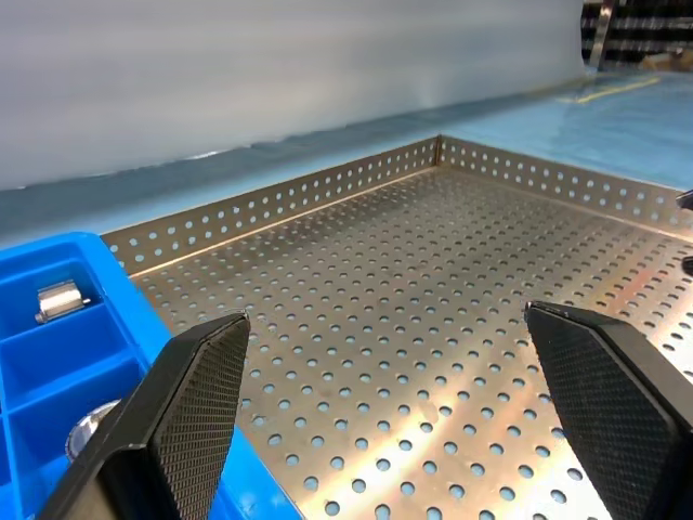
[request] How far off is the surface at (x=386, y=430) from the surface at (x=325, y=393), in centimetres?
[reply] ~4.0 cm
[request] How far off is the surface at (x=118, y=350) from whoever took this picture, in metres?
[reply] ~0.232 m
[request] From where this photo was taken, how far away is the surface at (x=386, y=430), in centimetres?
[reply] ~21.6 cm
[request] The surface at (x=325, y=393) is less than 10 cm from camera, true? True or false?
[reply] false
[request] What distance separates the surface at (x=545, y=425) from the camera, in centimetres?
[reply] ~21.6 cm
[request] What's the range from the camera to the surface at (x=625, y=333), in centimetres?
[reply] ~7.6 cm
